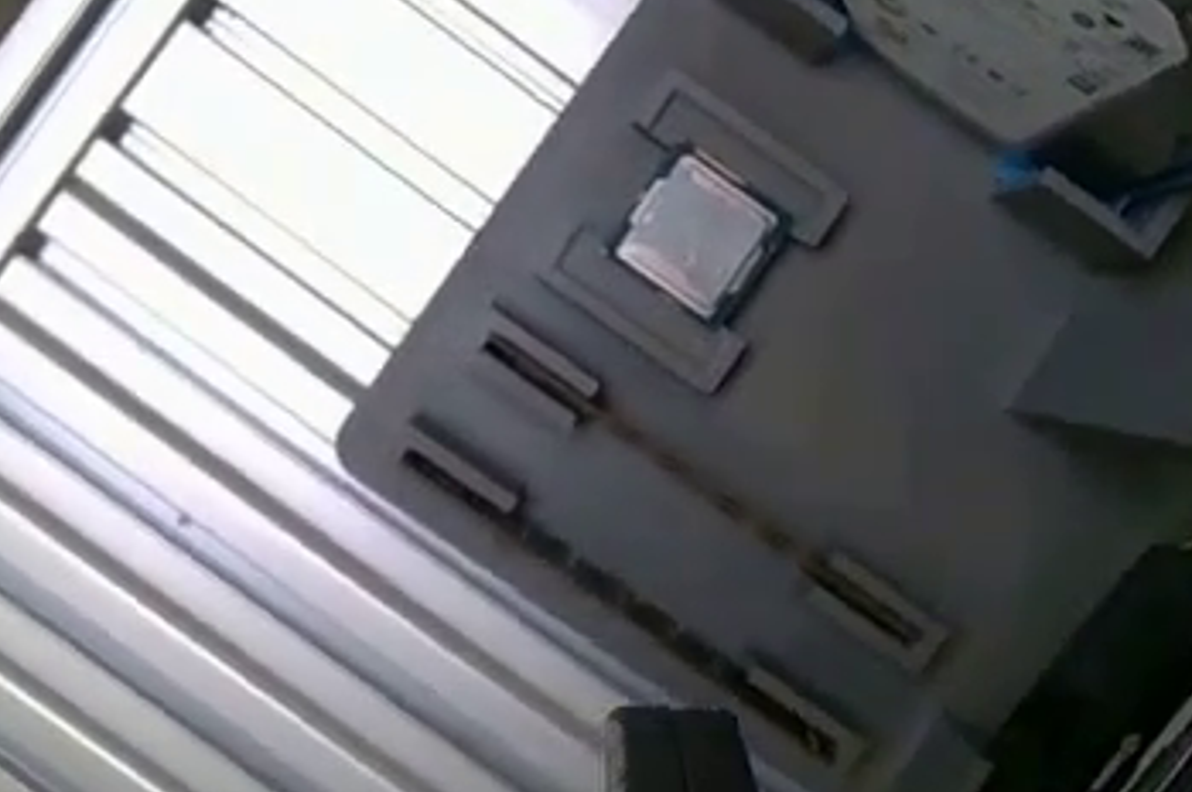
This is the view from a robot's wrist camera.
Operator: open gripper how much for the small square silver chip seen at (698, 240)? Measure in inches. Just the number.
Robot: 1.4
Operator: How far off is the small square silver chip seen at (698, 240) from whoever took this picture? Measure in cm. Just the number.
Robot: 34.8
